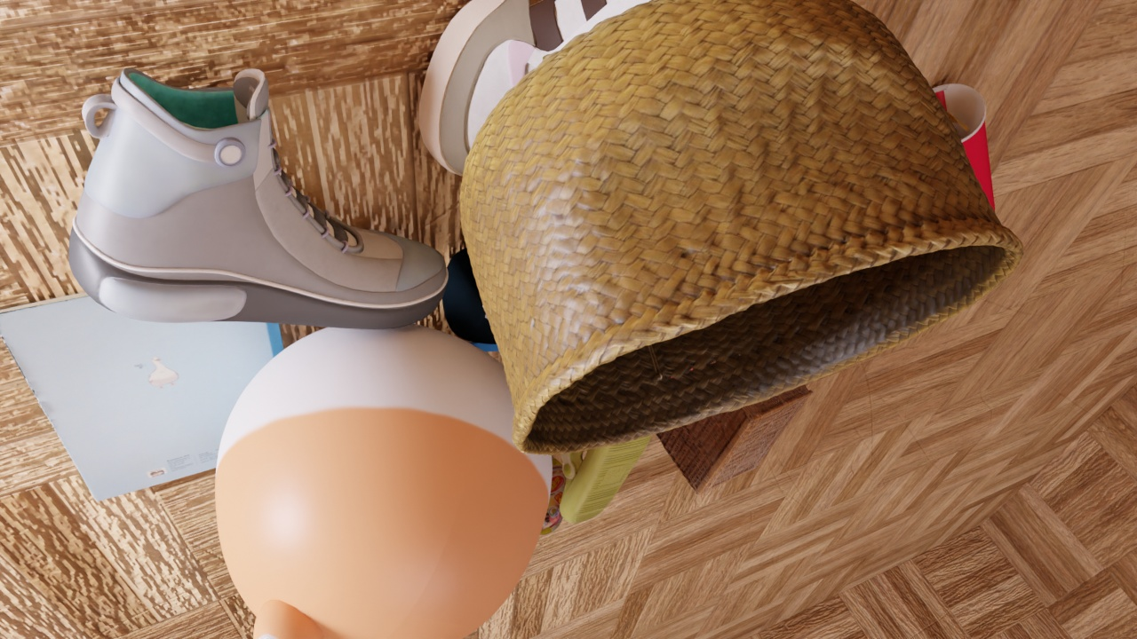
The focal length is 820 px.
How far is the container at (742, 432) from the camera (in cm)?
106.5
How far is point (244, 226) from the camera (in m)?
0.49
